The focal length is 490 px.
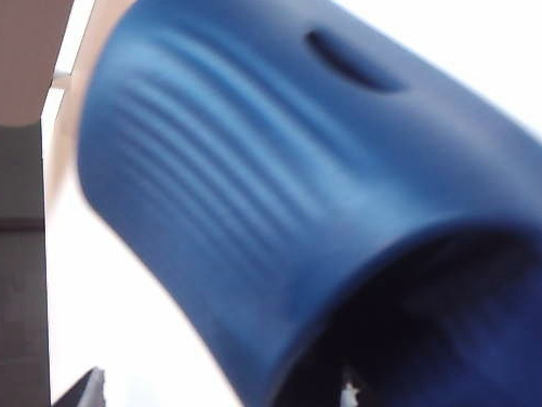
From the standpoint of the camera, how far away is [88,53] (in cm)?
51.7

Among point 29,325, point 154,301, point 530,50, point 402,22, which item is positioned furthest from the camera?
point 29,325

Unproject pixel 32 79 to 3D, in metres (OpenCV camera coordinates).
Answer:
(-0.277, -0.144, 0.568)

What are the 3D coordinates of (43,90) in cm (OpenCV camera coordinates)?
(-27.4, -13.7, 59.0)

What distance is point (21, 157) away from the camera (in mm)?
2860

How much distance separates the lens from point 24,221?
272.9 cm

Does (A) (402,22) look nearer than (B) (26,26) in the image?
Yes

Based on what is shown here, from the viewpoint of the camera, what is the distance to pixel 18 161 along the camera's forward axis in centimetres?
284.4

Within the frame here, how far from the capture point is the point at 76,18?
1.682ft

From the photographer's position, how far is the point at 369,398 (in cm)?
8.9

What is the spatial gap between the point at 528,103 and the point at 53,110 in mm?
645

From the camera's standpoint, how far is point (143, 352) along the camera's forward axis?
0.34 meters

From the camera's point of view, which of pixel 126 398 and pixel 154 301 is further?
pixel 126 398

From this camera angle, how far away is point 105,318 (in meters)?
0.42

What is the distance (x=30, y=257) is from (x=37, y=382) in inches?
25.26

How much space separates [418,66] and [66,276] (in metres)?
0.53

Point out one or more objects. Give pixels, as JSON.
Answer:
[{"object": "slipper", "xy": [274, 161]}]

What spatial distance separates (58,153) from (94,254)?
0.23 m
